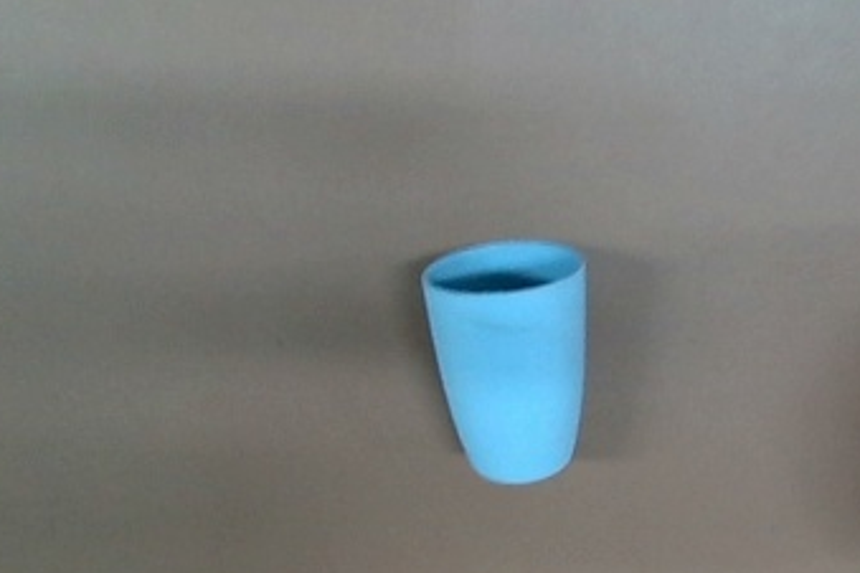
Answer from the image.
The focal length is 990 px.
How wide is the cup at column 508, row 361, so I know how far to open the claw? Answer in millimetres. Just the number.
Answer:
70
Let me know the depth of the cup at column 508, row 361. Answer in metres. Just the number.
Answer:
0.451
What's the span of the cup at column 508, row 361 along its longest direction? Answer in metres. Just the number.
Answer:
0.120
